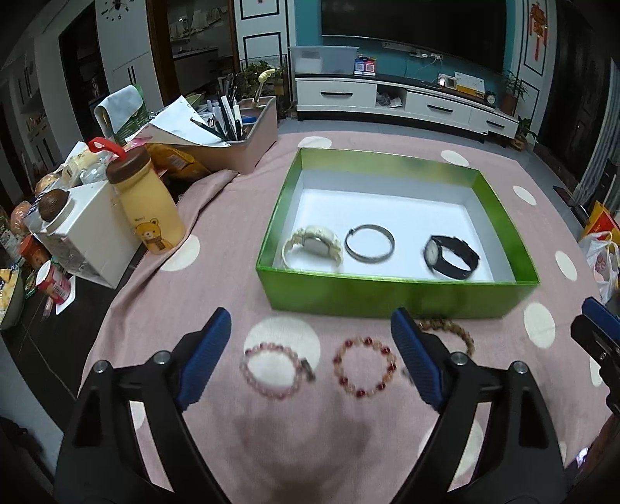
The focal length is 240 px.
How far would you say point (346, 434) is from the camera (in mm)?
152

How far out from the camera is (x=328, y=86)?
4.761 ft

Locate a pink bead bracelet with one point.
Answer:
(273, 372)

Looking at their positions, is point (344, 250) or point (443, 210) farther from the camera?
point (443, 210)

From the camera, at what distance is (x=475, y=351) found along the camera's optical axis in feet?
0.614

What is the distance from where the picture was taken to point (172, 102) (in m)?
1.875

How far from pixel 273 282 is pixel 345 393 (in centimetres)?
11.7

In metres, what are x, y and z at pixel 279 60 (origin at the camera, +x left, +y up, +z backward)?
(0.251, 1.535, -1.526)

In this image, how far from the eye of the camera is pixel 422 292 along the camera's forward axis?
175 mm

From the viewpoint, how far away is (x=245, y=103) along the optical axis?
442 millimetres

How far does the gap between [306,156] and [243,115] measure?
220mm

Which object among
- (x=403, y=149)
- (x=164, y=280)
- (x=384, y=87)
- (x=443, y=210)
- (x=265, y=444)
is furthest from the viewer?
(x=384, y=87)

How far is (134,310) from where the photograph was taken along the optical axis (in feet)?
0.742

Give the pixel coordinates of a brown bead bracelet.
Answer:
[453, 330]

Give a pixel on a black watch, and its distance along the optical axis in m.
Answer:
(452, 254), 0.268 m

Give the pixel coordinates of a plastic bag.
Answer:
(603, 256)

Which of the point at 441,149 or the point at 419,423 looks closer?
the point at 419,423

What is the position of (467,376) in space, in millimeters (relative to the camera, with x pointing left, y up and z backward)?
(-52, -44, -58)

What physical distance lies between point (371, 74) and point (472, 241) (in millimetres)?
1733

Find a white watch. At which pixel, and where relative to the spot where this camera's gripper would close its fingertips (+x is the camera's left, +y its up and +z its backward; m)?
(314, 244), offset (-0.005, 0.036, -0.127)

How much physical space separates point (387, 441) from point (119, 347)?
0.965 ft

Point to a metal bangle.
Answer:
(370, 243)

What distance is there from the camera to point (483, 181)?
0.878 feet
